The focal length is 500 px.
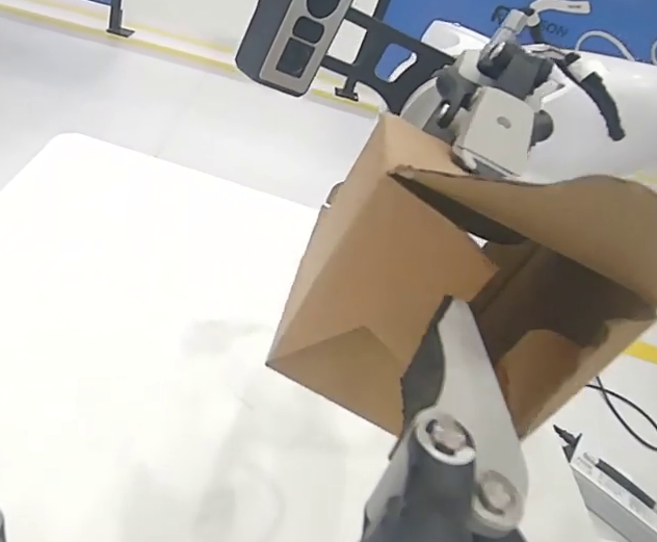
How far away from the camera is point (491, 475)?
0.296 feet

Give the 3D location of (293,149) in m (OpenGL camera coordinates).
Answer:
(-0.152, 0.542, -2.271)

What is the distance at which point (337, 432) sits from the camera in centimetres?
41.5

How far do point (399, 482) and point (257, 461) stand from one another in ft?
0.99

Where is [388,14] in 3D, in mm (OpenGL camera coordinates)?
(315, 1371, -2829)

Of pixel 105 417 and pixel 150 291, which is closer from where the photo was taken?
pixel 105 417

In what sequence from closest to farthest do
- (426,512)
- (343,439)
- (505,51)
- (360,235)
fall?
1. (426,512)
2. (360,235)
3. (505,51)
4. (343,439)

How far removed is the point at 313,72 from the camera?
26.5cm

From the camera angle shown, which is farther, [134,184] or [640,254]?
[134,184]

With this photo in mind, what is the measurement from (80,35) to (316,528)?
3.01 metres

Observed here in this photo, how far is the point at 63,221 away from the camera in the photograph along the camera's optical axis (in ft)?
1.52

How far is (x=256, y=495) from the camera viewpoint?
0.34 metres

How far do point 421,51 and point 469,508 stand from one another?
274 mm

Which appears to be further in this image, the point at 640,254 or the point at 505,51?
the point at 505,51

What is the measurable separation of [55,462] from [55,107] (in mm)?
1972

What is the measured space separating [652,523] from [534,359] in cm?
138.8

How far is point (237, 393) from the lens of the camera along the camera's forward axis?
39.8 centimetres

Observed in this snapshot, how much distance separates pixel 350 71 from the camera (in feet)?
0.98

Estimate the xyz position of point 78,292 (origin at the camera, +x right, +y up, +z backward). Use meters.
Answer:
(-0.215, -0.019, -0.401)

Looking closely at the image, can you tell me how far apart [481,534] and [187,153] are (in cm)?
197.9

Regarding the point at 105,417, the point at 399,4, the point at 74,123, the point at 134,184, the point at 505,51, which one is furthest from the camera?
the point at 399,4

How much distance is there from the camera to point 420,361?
11.6cm

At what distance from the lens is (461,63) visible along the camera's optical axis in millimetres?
237
